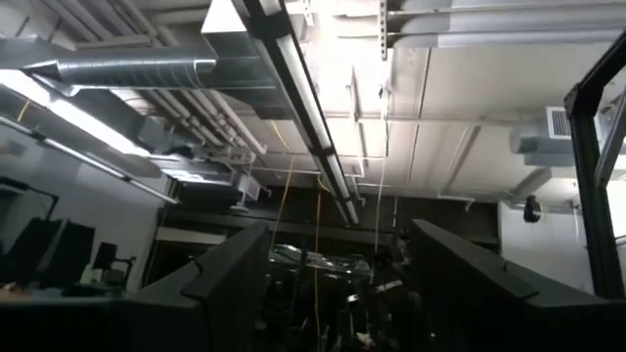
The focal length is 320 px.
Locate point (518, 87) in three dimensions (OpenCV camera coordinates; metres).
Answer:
(1.605, -0.721, 2.468)

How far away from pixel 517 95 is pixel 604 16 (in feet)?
3.070

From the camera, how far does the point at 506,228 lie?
166.82 inches

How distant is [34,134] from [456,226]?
5.249m

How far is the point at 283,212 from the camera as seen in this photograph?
512.1 centimetres

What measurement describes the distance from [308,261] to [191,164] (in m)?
2.201

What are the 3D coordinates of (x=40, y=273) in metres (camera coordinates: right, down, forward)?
(-2.809, 0.965, 3.206)

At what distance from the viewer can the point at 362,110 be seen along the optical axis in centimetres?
298.4

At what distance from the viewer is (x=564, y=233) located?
13.207ft

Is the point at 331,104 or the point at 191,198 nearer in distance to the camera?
the point at 331,104

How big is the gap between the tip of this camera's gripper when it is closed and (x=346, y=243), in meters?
4.770

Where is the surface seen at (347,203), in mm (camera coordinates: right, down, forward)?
(366, 276, 3545)

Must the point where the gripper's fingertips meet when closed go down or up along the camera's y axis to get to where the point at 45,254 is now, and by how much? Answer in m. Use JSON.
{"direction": "down", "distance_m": 0.795}

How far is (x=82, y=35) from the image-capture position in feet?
8.484

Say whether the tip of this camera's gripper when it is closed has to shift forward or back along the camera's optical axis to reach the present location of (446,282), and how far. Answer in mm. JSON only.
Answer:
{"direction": "back", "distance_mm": 28}

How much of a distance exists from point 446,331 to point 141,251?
219.94 inches

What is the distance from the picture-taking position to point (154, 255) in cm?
506.8

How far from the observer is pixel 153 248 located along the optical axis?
506.8cm

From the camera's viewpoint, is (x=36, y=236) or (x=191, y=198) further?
(x=191, y=198)

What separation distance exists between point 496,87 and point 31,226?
4.798 metres

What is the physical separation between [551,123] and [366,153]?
1803 millimetres

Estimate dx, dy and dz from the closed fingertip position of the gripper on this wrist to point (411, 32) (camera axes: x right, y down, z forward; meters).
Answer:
(0.532, -0.842, 1.661)

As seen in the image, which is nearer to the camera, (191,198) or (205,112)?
(205,112)

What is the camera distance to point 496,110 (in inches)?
108.83

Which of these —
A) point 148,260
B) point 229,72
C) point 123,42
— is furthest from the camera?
point 148,260

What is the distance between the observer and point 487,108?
2.770m

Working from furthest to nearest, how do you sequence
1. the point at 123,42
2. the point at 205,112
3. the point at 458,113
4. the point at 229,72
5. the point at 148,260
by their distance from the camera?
the point at 148,260
the point at 205,112
the point at 458,113
the point at 123,42
the point at 229,72
